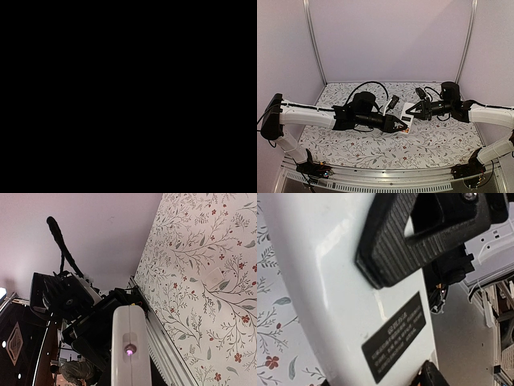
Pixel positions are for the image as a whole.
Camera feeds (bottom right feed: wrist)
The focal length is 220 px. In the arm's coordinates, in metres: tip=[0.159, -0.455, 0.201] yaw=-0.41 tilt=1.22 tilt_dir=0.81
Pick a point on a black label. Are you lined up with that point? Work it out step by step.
Black label: at (394, 338)
Where the gripper would land, going straight down: (384, 373)
Offset right in the image ≈ -0.021 m (as if seen from straight overhead; perspective puts the point's pixel right of the landing spot)
Offset up in the image ≈ 0.007 m
Image right, in the arm's axes = (cos(yaw), sin(yaw)) = (cos(-0.41), sin(-0.41)) = (0.917, -0.399)
Image up, in the arm's axes = (-sin(yaw), cos(yaw)) = (0.399, 0.917)
Move = offset right × image right + offset up × image up = -0.021 × (0.917, -0.399) + 0.007 × (0.399, 0.917) = (-0.016, 0.015) m
Target = tip + move = (0.159, -0.455) + (-0.016, 0.015) = (0.143, -0.440) m
Length of the move = √((-0.016)² + 0.015²) = 0.022 m
Lined up (within 0.02 m)? 0.022 ≥ 0.02, so no
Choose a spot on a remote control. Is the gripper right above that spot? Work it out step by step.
Remote control: at (328, 257)
Where the gripper would land, going straight down: (384, 373)
Offset right in the image ≈ -0.055 m
Offset up in the image ≈ 0.018 m
Image right, in the arm's axes = (cos(yaw), sin(yaw)) = (cos(-0.41), sin(-0.41)) = (0.917, -0.399)
Image up, in the arm's axes = (-sin(yaw), cos(yaw)) = (0.399, 0.917)
Move = offset right × image right + offset up × image up = -0.055 × (0.917, -0.399) + 0.018 × (0.399, 0.917) = (-0.043, 0.038) m
Target = tip + move = (0.159, -0.455) + (-0.043, 0.038) = (0.116, -0.417) m
Length of the move = √((-0.043)² + 0.038²) = 0.057 m
Lined up (within 0.02 m)? 0.057 ≥ 0.02, so no
